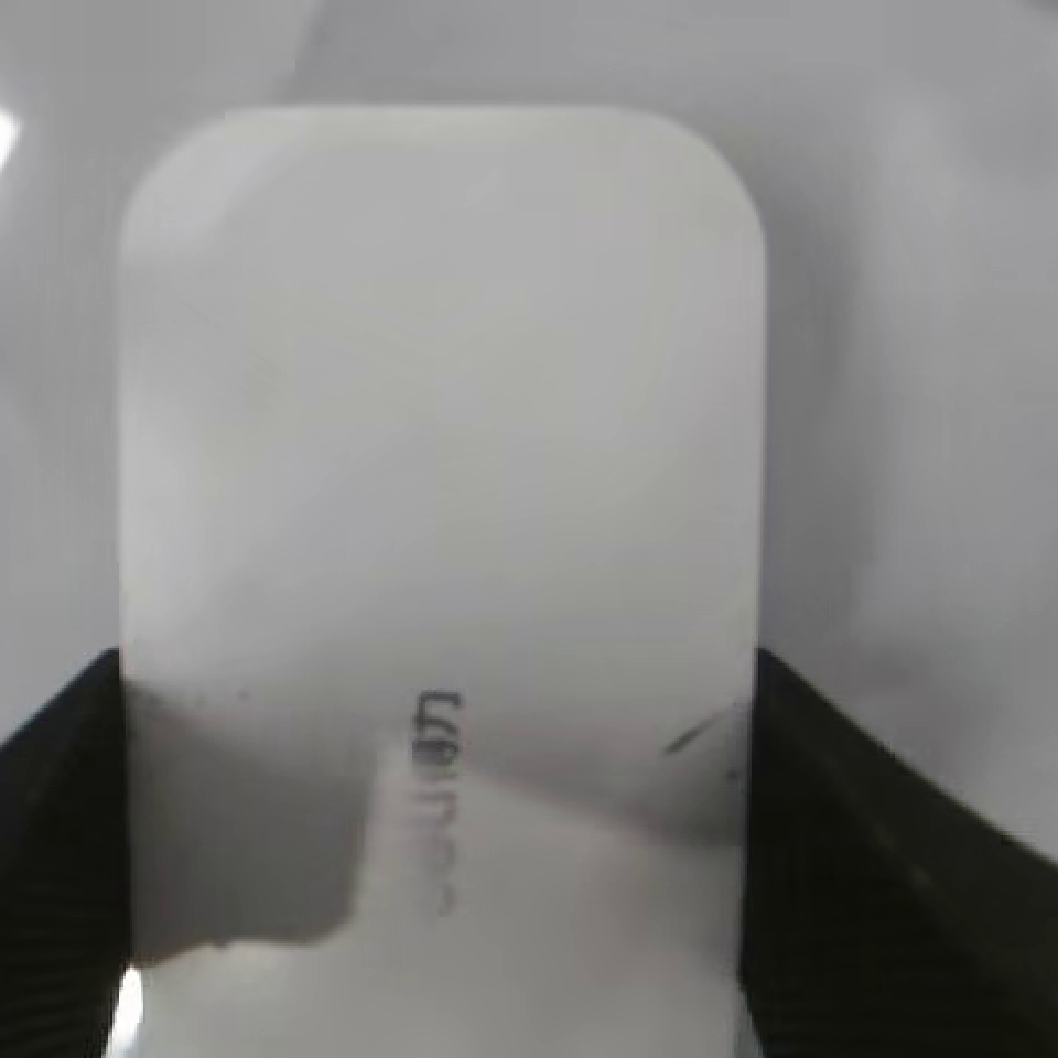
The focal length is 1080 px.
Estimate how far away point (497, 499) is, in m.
0.108
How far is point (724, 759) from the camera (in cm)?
10.5
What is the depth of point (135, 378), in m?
0.107
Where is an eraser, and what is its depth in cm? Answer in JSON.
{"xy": [444, 554], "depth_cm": 10.8}
